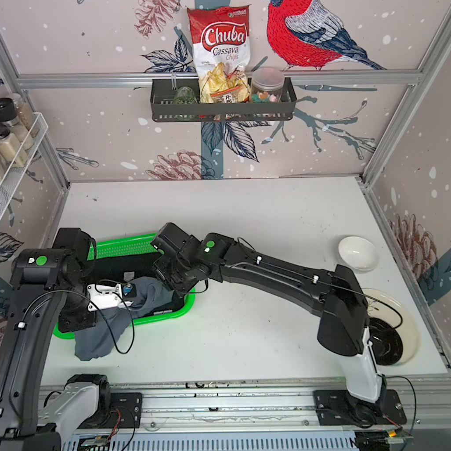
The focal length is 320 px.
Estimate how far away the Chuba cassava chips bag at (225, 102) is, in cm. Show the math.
Edge pixels: (200, 103), (250, 102)
Real size ≈ 14.3 cm
Size in pixels = √((250 − 200)² + (103 − 102)²) = 50 px
Distance = focal length × real size / size in pixels = 320 × 14.3 / 50 = 91.5 cm
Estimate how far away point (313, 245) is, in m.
1.04
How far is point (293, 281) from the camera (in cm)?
51.5
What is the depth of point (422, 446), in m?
0.70
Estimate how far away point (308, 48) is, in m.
0.92
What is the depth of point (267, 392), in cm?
78.2
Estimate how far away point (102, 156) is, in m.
1.20
